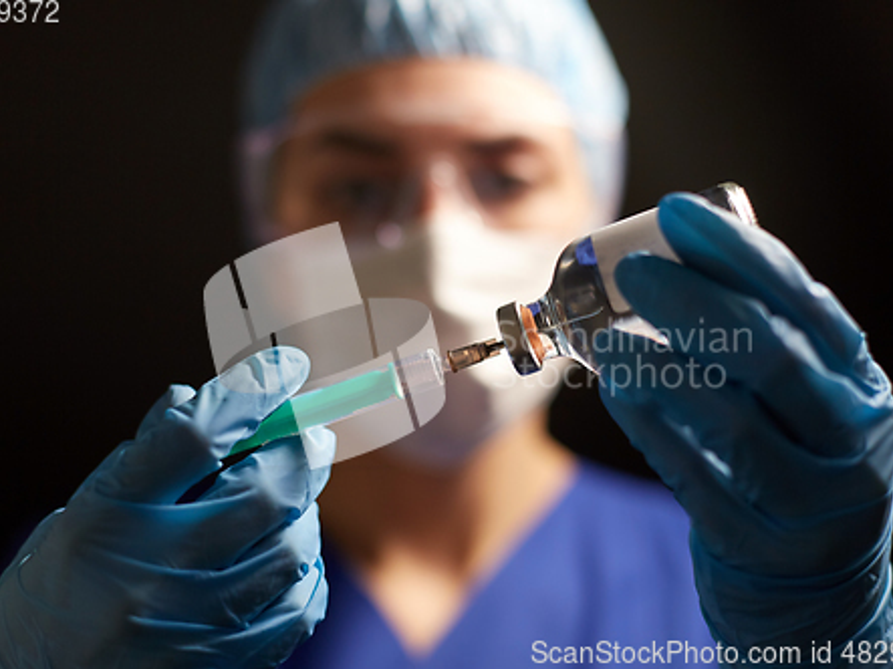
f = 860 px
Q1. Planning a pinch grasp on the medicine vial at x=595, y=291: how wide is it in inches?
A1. 1.8 inches.

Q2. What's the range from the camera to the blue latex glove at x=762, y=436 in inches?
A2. 10.6 inches.

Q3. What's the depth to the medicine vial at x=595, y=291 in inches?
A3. 11.4 inches.

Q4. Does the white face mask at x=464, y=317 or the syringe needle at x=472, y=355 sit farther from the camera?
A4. The white face mask.

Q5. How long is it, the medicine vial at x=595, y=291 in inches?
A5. 3.8 inches.

